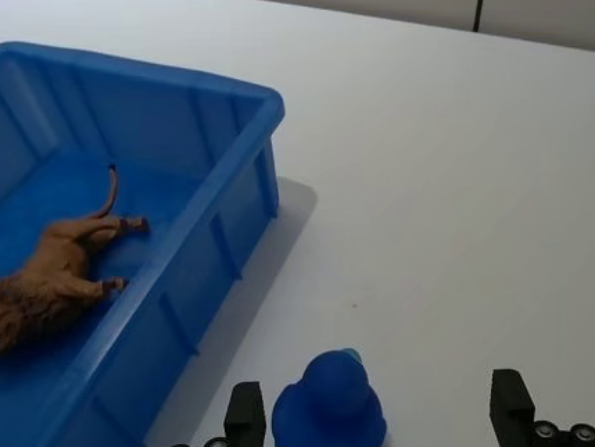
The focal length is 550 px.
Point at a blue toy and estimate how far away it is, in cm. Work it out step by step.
Position in the image: (328, 421)
Endpoints: (275, 441), (376, 397)
Apparent span = √((376 − 275)² + (441 − 397)²) = 110 px
True span ≈ 4.2 cm
Distance from the camera = focal length × true span / apparent span = 550 × 4.2 / 110 = 21.0 cm
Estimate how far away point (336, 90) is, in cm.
39.7
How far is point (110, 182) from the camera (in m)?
0.332
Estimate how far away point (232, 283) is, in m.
0.287
